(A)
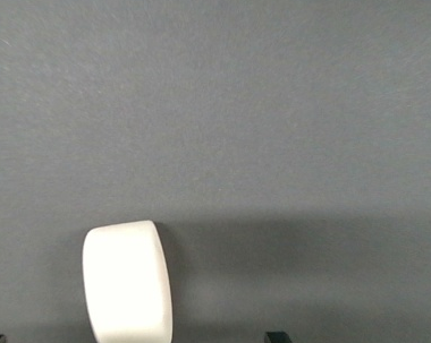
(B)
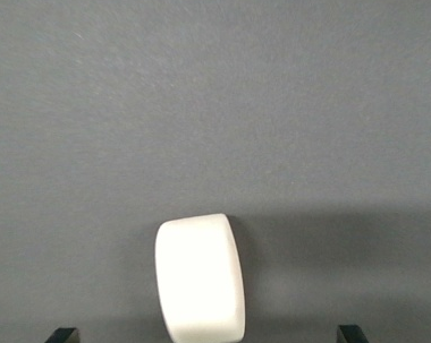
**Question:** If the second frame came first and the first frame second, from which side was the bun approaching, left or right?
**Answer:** right

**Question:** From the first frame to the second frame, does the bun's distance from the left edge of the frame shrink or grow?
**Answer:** grow

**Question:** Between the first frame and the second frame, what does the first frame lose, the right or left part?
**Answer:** left

